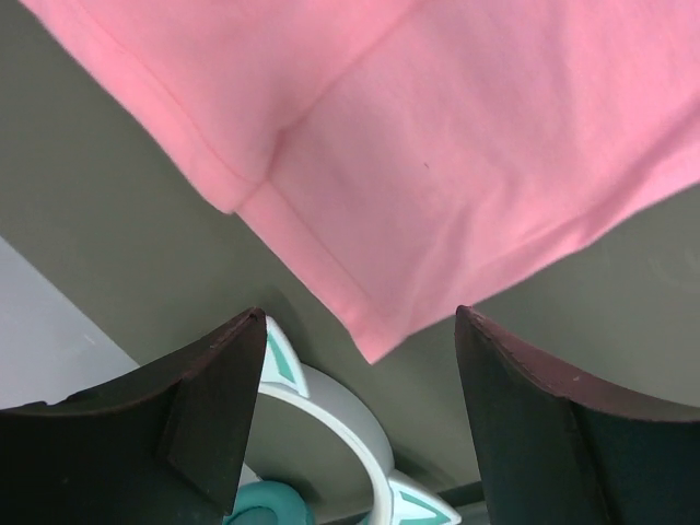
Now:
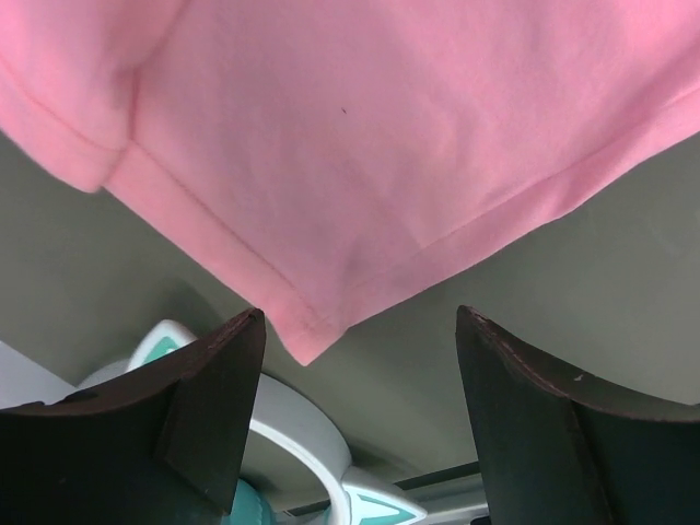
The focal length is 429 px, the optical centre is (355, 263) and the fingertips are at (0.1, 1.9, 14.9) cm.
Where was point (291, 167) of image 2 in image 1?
[381, 205]
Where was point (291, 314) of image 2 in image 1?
[364, 320]
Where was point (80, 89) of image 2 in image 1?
[243, 141]
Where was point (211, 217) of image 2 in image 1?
[314, 239]
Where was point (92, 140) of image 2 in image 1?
[240, 175]
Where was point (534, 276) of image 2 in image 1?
[560, 297]
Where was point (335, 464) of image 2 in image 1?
[384, 462]
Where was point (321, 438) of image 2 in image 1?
[374, 437]
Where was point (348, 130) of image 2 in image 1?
[427, 180]
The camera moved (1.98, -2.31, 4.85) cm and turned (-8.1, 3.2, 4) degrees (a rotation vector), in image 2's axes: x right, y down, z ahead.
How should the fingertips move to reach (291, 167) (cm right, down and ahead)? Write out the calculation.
In image 1: (381, 205)
Lens distortion: small
With the camera's turn undone = (381, 205) rotated by (8.1, -3.2, -4) degrees = (351, 141)
Disparity in x = 351 - 291 = 60 px
Pixels from centre = 351 - 355 = -4 px
Depth = (focal length * move right - pixels from centre * move ahead) / disparity = (429 * 1.98 - (-4) * 4.85) / 60 = (849.42 - (-19.4)) / 60 = 868.82 / 60 = 14.5 cm
Right of the camera = (x - centre x) * depth / focal length = (291 - 355) * 14.5 / 429 = -2.2 cm
Down from the camera = (y - centre y) * depth / focal length = (167 - 263) * 14.5 / 429 = -3.2 cm
From the fingertips = (right, down, depth) - fingertips = (-2.2, -3.2, 14.5) - (0.1, 1.9, 14.9) = (-2.3, -5.1, -0.4) cm
Would closing now pinch that exact spot? no
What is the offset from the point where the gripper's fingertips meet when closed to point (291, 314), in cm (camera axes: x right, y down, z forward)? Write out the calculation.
In image 1: (364, 320)
Lens distortion: small
With the camera's turn undone = (364, 320) rotated by (8.1, -3.2, -4) degrees = (342, 259)
Disparity in y = 259 - 314 = -55 px
Pixels from centre = 259 - 263 = -4 px
Depth = (focal length * move down - pixels from centre * move ahead) / disparity = (429 * (-2.31) - (-4) * 4.85) / (-55) = (-990.99 - (-19.4)) / (-55) = -971.59 / (-55) = 17.7 cm
Right of the camera = (x - centre x) * depth / focal length = (291 - 355) * 17.7 / 429 = -2.6 cm
Down from the camera = (y - centre y) * depth / focal length = (314 - 263) * 17.7 / 429 = 2.1 cm
From the fingertips = (right, down, depth) - fingertips = (-2.6, 2.1, 17.7) - (0.1, 1.9, 14.9) = (-2.7, 0.2, 2.8) cm
Would closing now pinch that exact spot? no
